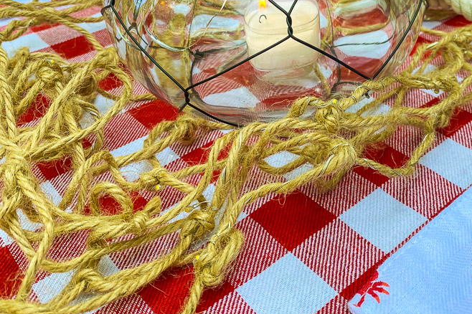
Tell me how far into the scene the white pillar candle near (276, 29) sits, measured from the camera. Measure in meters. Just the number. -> 0.355
